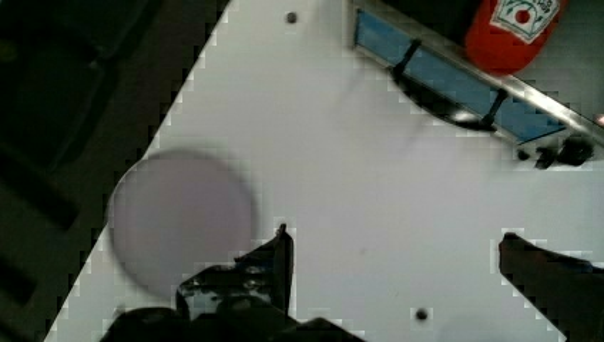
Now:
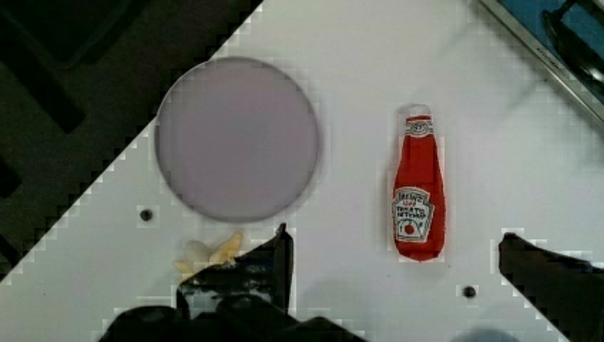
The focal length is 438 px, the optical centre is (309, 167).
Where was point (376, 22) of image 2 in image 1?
out of view
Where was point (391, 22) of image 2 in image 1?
out of view
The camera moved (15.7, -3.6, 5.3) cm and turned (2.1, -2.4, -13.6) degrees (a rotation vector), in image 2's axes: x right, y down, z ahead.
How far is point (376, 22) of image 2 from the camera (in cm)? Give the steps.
Same point in image 1: out of view, so can't triangulate
Depth ≈ 59.9 cm
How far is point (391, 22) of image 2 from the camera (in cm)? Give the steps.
Same point in image 1: out of view, so can't triangulate
Depth ≈ 60.1 cm
